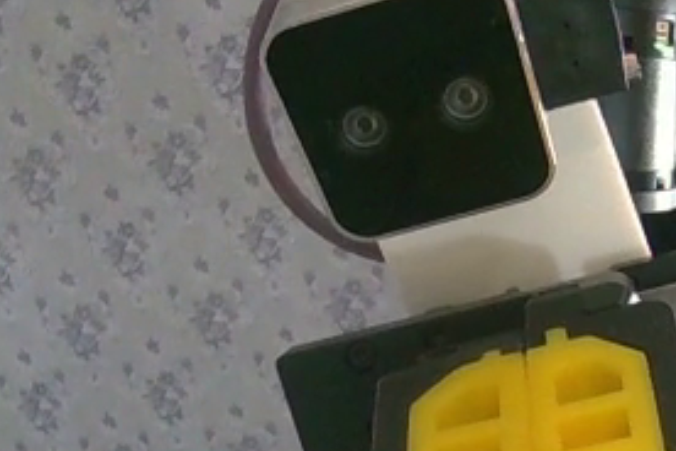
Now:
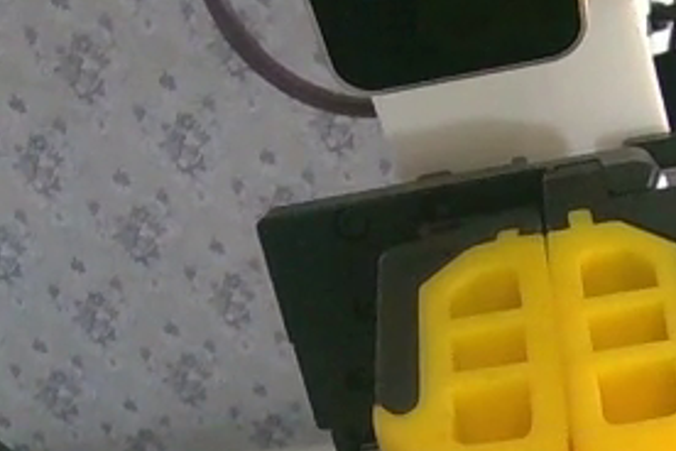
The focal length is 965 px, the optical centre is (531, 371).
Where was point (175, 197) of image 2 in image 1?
[250, 285]
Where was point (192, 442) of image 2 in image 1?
out of view
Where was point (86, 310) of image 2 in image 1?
[157, 388]
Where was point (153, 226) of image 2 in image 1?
[226, 312]
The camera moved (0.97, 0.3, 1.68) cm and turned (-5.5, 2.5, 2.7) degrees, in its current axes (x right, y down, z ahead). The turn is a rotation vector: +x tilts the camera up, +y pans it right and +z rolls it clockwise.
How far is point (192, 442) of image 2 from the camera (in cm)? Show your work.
Same point in image 1: out of view, so can't triangulate
Depth ≈ 84.2 cm
